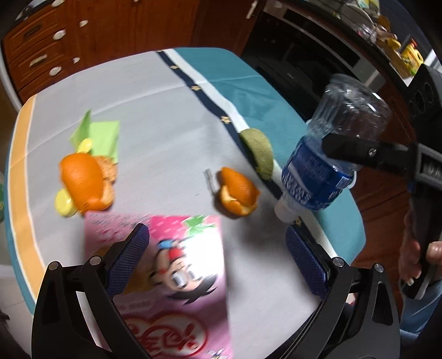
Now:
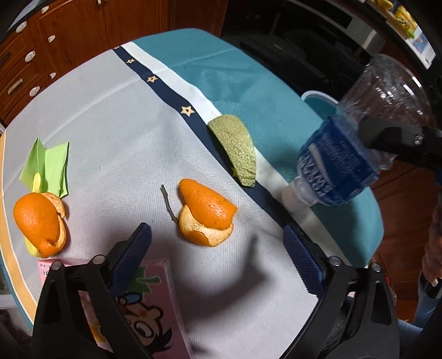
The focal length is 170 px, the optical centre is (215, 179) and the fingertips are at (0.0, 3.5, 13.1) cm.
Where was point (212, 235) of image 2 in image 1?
[242, 208]
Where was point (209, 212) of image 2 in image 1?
[241, 191]
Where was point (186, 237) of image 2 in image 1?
[224, 205]
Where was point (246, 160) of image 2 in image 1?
[267, 161]
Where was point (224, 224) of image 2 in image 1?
[250, 201]
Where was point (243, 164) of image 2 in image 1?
[265, 163]
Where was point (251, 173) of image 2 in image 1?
[269, 171]
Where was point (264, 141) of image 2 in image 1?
[278, 151]
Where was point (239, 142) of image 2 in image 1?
[264, 148]
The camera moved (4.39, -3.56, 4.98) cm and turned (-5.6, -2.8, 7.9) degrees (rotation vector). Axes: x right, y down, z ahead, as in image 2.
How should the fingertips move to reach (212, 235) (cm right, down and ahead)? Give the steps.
Match in image 1: (242, 208)
Lens distortion: small
With the camera's turn undone = (242, 208) rotated by (5.6, 2.8, -7.9) degrees = (253, 187)
Shift in y = 187 - 235 = -48 px
Pixels from centre = 187 - 179 = 8 px
Depth = (focal length · move down - pixels from centre · move ahead) / shift = (170 · (-3.56) - 8 · 4.98) / (-48) = (-605.2 - 39.84) / (-48) = -645.04 / (-48) = 13.4 cm
Right of the camera ≈ -0.3 cm
Down from the camera ≈ 4.6 cm
From the fingertips = (right, down, depth) - fingertips = (-0.3, 4.6, 13.4) - (0.0, 3.5, 13.1) = (-0.3, 1.1, 0.3) cm
Would the fingertips close on that exact spot? maybe
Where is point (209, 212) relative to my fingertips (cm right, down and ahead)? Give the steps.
Match in image 1: (241, 191)
Lens distortion: small
With the camera's turn undone = (241, 191) rotated by (5.6, 2.8, -7.9) degrees = (250, 170)
Shift in y = 170 - 212 = -42 px
Pixels from centre = 170 - 179 = -9 px
Depth = (focal length · move down - pixels from centre · move ahead) / shift = (170 · (-3.56) - (-9) · 4.98) / (-42) = (-605.2 - (-44.82)) / (-42) = -560.38 / (-42) = 13.3 cm
Right of the camera = (x - centre x) · depth / focal length = (209 - 215) · 13.3 / 170 = -0.5 cm
Down from the camera = (y - centre y) · depth / focal length = (212 - 179) · 13.3 / 170 = 2.6 cm
From the fingertips = (right, down, depth) - fingertips = (-0.5, 2.6, 13.3) - (0.0, 3.5, 13.1) = (-0.5, -0.9, 0.2) cm
Would the fingertips close on that exact spot? yes
